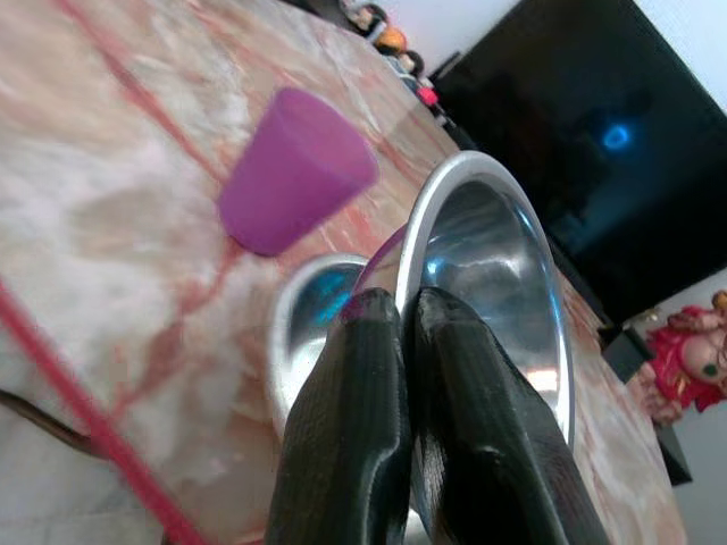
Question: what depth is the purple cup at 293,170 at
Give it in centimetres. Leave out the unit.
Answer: 23.8

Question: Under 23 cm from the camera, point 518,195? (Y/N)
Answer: Y

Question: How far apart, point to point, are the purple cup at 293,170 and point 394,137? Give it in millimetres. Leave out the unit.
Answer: 430

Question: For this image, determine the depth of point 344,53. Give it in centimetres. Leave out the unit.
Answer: 72.2

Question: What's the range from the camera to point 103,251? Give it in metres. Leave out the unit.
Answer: 0.208

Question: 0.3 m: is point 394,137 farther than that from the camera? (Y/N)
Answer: Y

